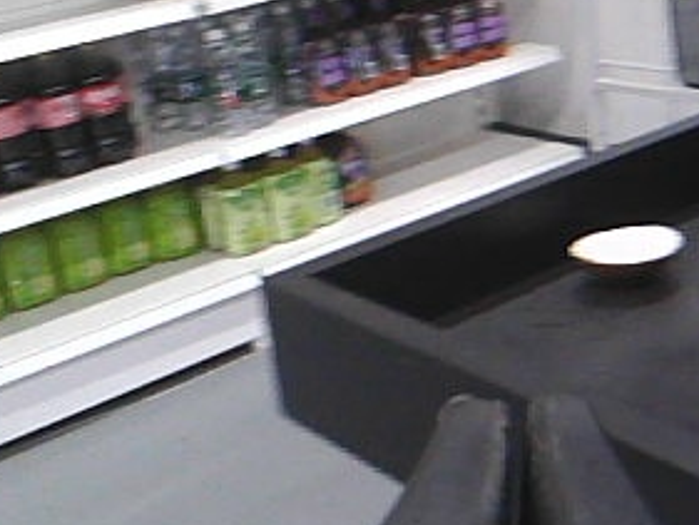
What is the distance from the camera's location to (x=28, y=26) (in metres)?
2.638

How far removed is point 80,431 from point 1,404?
0.152 meters

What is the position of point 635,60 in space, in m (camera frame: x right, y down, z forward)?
(0.630, -0.446, 2.653)

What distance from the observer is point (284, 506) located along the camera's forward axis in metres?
2.032

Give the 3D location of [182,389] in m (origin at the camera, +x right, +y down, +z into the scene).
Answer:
(-0.324, 0.250, 2.526)

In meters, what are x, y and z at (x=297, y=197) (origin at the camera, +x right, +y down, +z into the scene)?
(-0.113, -0.140, 2.698)

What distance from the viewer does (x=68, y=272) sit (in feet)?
8.628

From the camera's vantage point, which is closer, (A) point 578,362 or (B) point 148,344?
(A) point 578,362

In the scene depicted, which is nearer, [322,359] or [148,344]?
[322,359]

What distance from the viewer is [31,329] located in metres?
2.519

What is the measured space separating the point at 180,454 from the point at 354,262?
150.3 centimetres

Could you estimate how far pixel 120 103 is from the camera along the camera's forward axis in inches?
100.41

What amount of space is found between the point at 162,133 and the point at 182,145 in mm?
121

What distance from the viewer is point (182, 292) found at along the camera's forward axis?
2566 mm

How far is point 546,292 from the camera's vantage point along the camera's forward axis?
2.922 ft

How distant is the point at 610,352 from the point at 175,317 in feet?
5.895

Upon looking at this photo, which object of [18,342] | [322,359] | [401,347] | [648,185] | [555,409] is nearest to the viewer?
[555,409]

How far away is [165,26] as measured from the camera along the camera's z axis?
268.5cm

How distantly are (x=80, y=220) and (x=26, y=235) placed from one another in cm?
10.9

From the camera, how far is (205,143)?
103.41 inches

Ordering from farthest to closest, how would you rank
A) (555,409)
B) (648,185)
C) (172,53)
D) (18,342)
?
(172,53), (18,342), (648,185), (555,409)

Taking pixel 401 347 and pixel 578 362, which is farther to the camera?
pixel 578 362

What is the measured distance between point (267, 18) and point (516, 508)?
2.711 meters
